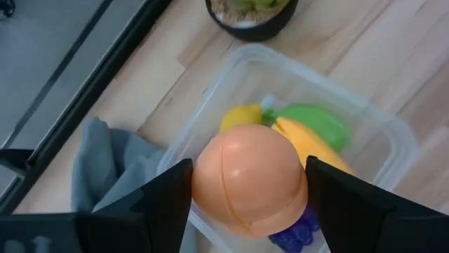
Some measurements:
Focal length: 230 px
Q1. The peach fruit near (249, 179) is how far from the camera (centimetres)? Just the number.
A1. 8.8

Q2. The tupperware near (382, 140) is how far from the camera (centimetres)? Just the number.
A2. 22.6

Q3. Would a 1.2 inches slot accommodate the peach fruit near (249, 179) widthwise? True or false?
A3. false

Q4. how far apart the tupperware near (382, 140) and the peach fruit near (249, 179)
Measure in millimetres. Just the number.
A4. 202

